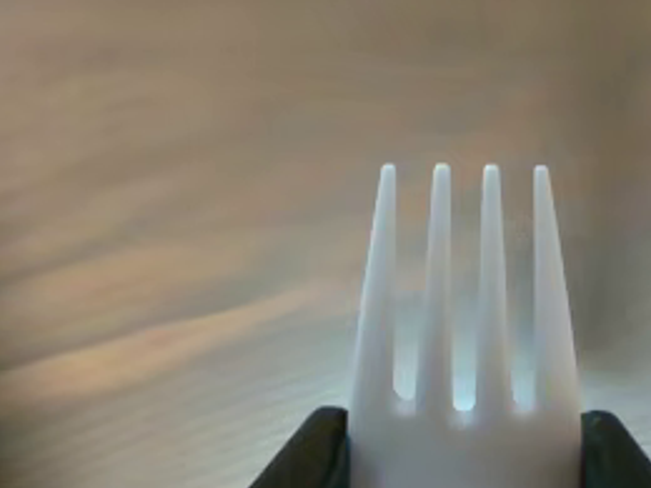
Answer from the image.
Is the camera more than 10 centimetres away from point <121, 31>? yes
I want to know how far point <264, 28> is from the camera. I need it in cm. Looking through the camera, point <264, 28> is about 25 centimetres away.
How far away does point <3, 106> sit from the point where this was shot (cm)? The photo places point <3, 106> at a depth of 29 centimetres.
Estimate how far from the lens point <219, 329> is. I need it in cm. The camera is separated from point <219, 329> by 28 centimetres.
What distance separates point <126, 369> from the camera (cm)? Point <126, 369> has a depth from the camera of 29 centimetres.
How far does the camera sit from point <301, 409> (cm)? Point <301, 409> has a depth from the camera of 27 centimetres.
